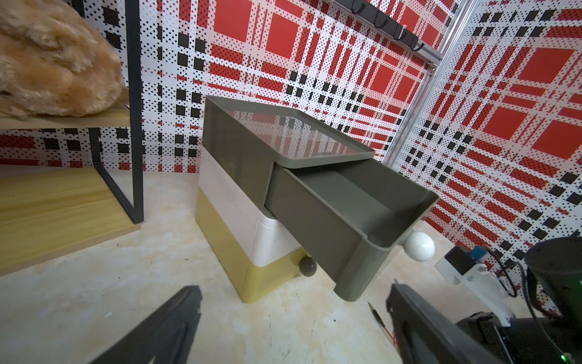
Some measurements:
**If the tan plush toy were slid sideways to the nearer side edge of the photo, which edge would it reach, right or left?**
left

**Suppose the picture is rotated 270 degrees clockwise. Is the tan plush toy then in the top or bottom half?**
bottom

